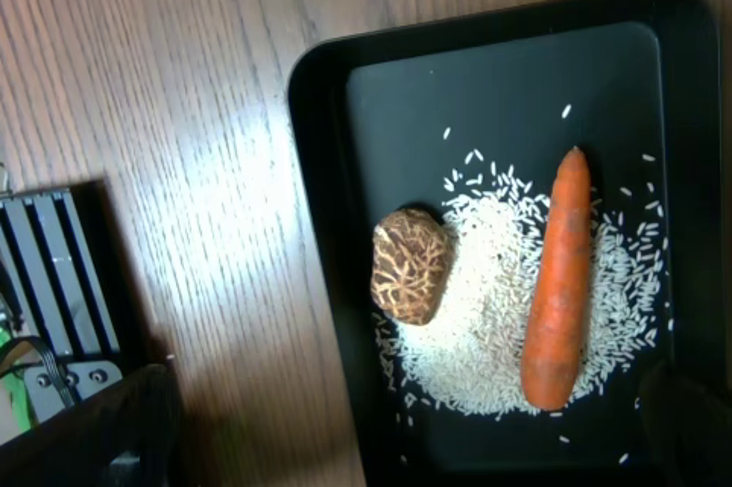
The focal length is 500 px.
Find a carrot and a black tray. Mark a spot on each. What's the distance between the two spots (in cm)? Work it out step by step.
Carrot: pixel (556, 319), depth ~ 24.8 cm
Black tray: pixel (608, 52), depth ~ 23.7 cm
Offset in the image plane ~ 13.3 cm
Depth offset = 24.8 - 23.7 = 1.1 cm
Total distance = sqrt(offset in the image plane**2 + depth offset**2) = sqrt(13.3**2 + 1.1**2) = 13.3 cm
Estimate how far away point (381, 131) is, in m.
0.262
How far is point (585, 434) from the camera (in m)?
0.289
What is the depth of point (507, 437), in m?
0.297
